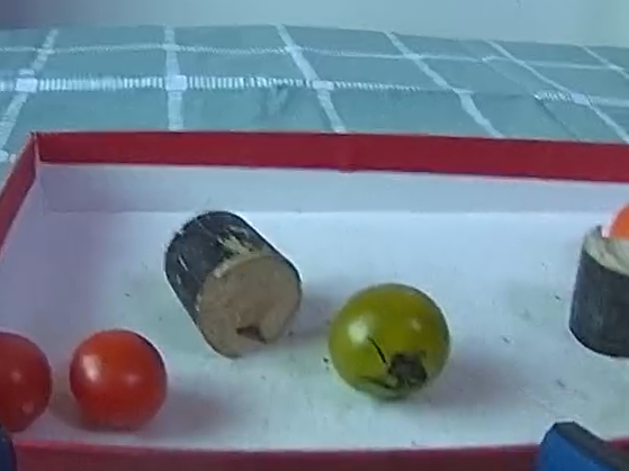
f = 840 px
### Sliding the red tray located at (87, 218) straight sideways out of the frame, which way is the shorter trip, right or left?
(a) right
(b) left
b

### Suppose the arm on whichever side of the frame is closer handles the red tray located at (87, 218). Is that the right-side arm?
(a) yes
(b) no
b

